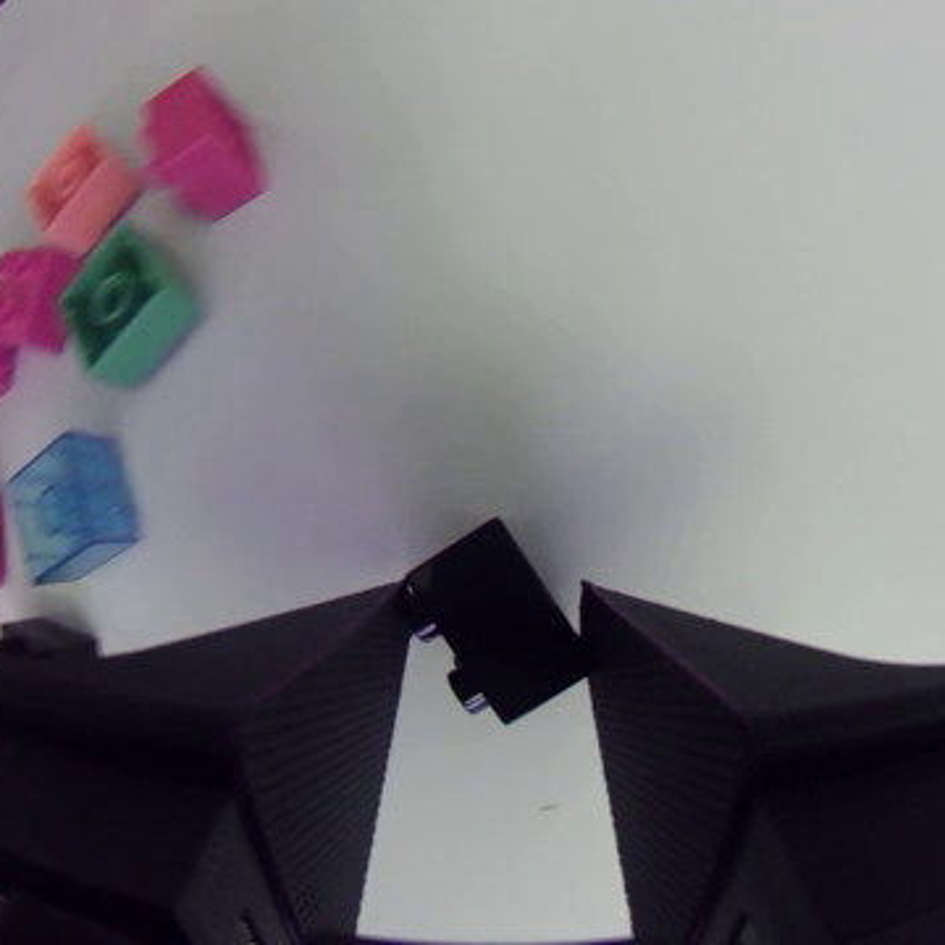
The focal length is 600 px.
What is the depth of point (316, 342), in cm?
14.2
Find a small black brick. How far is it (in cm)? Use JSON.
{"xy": [505, 644], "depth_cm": 9.8}
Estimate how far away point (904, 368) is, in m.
0.12
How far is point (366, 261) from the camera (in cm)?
14.3
